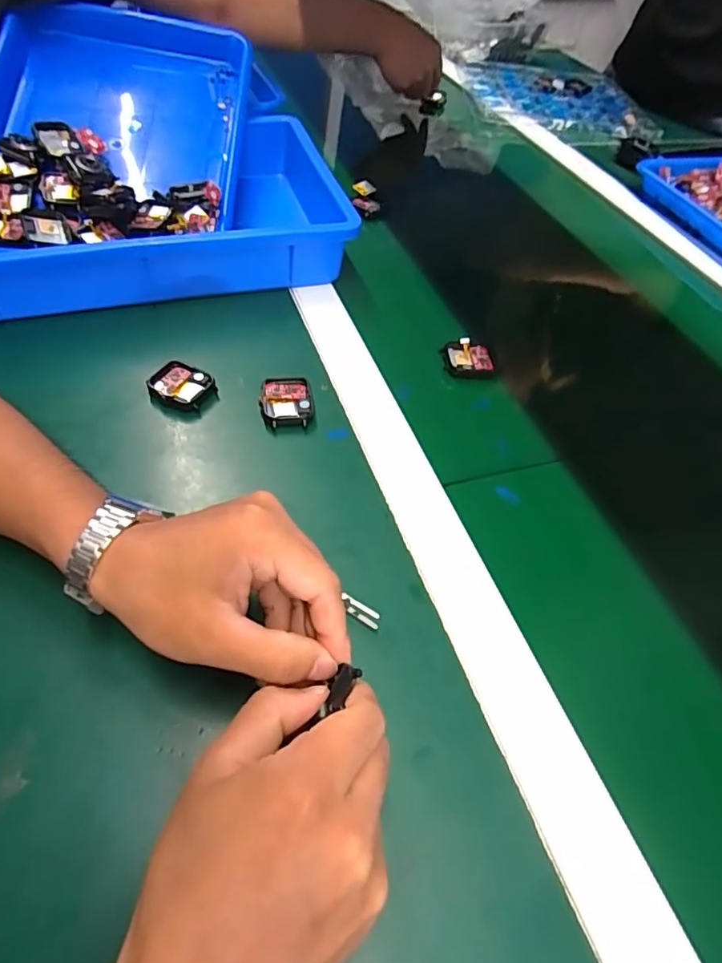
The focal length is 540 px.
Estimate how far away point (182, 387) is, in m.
0.399
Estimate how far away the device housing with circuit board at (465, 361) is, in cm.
45.0
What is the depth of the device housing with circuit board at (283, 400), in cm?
39.5
